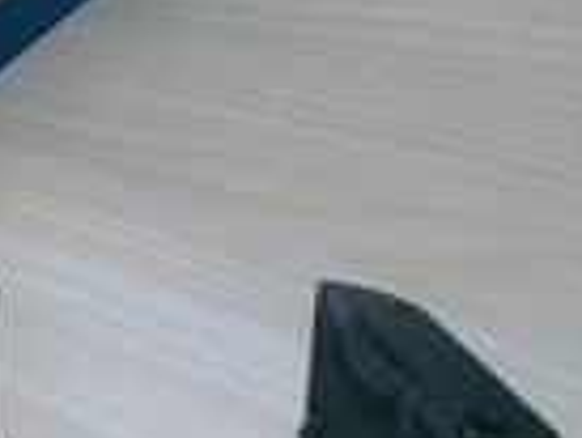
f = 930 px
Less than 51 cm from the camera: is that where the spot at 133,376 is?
Yes.
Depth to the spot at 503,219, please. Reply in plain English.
26.1 cm or so.
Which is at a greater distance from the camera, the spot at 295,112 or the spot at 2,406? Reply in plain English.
I'd go with the spot at 295,112.
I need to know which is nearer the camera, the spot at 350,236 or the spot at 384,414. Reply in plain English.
That would be the spot at 384,414.
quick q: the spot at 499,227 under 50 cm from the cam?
Yes.
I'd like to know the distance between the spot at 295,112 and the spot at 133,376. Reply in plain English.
Just about 11.3 cm.
